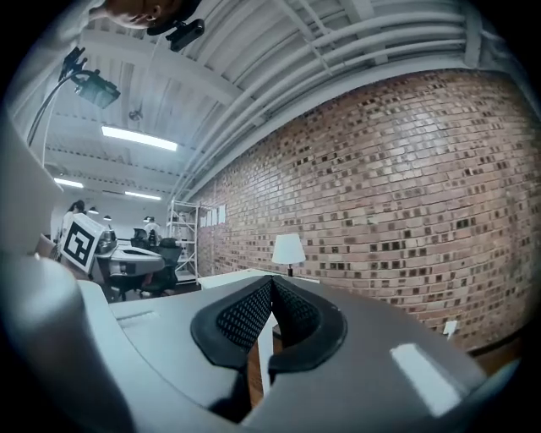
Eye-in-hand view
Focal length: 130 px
camera-to-surface at (282, 103) distance: 1.57m.
the surface at (346, 276) ↔ the surface at (281, 164) distance: 1.17m.
estimated depth of the surface at (186, 170): 2.49m.
the surface at (346, 276) range from camera: 0.77m.
